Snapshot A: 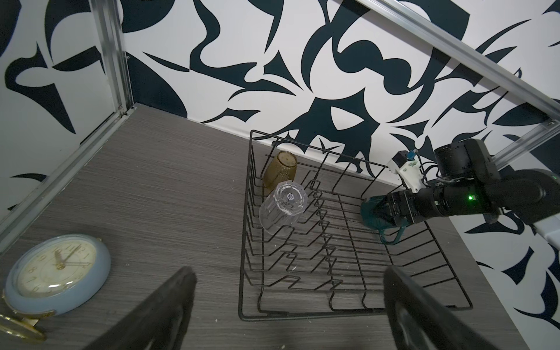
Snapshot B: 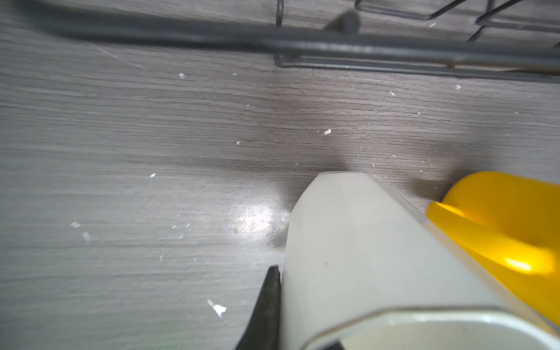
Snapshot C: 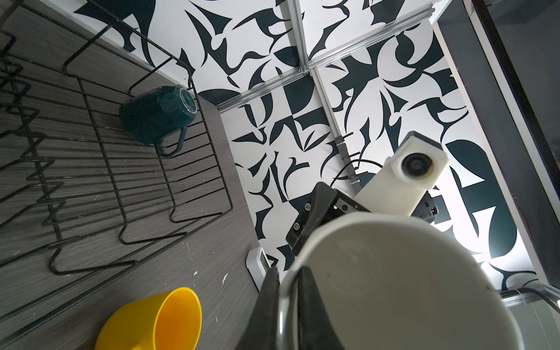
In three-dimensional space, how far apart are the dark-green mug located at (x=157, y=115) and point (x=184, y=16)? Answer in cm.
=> 28.6 centimeters
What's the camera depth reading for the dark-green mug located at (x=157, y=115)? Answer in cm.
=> 34.8 centimeters
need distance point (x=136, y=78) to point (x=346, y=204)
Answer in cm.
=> 54.2 centimeters
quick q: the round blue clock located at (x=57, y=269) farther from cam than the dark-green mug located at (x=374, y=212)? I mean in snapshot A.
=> no
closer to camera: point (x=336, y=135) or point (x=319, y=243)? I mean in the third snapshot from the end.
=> point (x=319, y=243)
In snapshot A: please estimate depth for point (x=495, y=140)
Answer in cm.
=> 67.7 centimeters
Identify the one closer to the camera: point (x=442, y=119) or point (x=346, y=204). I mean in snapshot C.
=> point (x=346, y=204)
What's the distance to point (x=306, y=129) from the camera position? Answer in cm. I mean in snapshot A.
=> 62.9 centimeters
